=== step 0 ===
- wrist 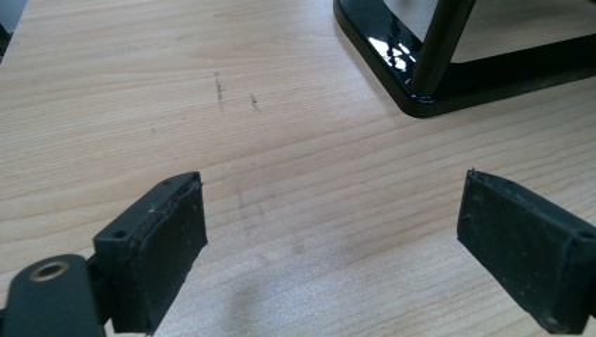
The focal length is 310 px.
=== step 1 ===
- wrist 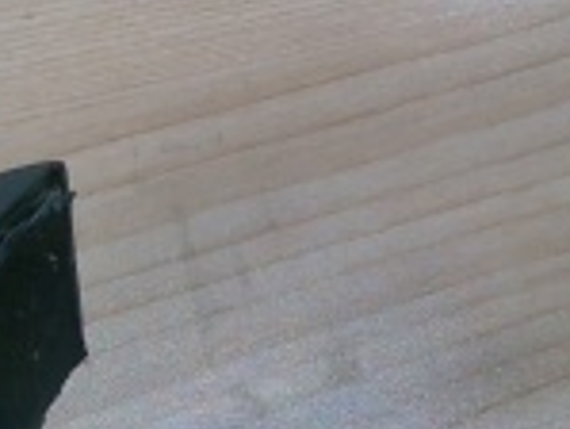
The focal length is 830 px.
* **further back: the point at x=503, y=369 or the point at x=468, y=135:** The point at x=468, y=135
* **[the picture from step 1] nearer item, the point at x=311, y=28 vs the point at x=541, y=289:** The point at x=541, y=289
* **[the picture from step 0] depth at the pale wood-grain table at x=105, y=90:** 8.0 inches
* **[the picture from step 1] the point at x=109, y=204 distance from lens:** 6.3 inches
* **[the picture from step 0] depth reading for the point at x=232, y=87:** 8.1 inches
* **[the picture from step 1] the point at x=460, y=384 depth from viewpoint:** 5.4 inches
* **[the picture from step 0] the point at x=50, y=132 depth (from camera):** 7.2 inches
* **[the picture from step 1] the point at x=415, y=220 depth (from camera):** 6.1 inches
